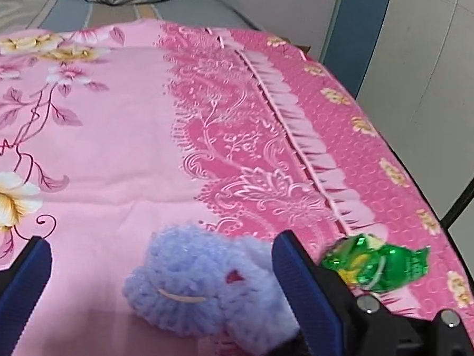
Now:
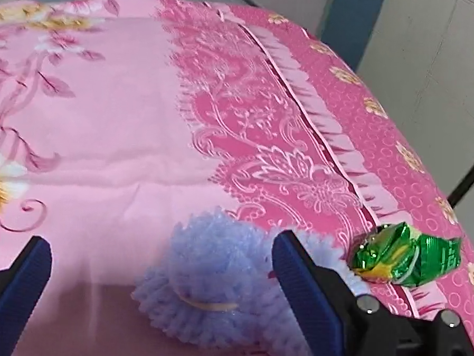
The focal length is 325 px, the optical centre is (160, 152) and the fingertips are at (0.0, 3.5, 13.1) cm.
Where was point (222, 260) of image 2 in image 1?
[188, 261]
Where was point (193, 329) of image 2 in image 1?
[170, 317]
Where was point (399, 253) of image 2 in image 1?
[359, 261]
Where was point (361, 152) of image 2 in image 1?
[343, 170]
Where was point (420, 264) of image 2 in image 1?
[386, 272]
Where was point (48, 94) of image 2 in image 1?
[58, 123]
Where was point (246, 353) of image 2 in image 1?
[218, 343]
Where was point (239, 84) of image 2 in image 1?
[229, 110]
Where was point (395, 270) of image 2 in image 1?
[360, 276]
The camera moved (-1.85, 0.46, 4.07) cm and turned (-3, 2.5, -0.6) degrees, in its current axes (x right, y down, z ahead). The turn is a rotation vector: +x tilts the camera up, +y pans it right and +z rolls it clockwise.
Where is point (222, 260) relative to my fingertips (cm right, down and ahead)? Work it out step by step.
Match in image 1: (188, 261)
Lens distortion: small
Corrected for the turn = (188, 261) rotated by (3, -2.5, 0.6) degrees = (172, 242)
Shift in x = 172 - 222 = -50 px
Pixels from centre = 172 - 160 = 12 px
Depth = (focal length * move right - pixels from centre * move ahead) / shift = (325 * (-1.85) - 12 * 4.07) / (-50) = (-601.25 - 48.84) / (-50) = -650.09 / (-50) = 13.0 cm
Right of the camera ~ 2.6 cm
Down from the camera ~ 4.6 cm
Offset = (right, down, depth) - fingertips = (2.6, 4.6, 13.0) - (0.0, 3.5, 13.1) = (2.6, 1.1, -0.1) cm
Between the fingers? maybe
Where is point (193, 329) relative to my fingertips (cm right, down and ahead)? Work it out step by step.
Match in image 1: (170, 317)
Lens distortion: large, but it has little effect on this depth
Corrected for the turn = (170, 317) rotated by (3, -2.5, 0.6) degrees = (154, 296)
Shift in x = 154 - 193 = -39 px
Pixels from centre = 154 - 160 = -6 px
Depth = (focal length * move right - pixels from centre * move ahead) / shift = (325 * (-1.85) - (-6) * 4.07) / (-39) = (-601.25 - (-24.42)) / (-39) = -576.83 / (-39) = 14.8 cm
Right of the camera ~ 1.7 cm
Down from the camera ~ 9.0 cm
Offset = (right, down, depth) - fingertips = (1.7, 9.0, 14.8) - (0.0, 3.5, 13.1) = (1.7, 5.5, 1.7) cm
Between the fingers? no
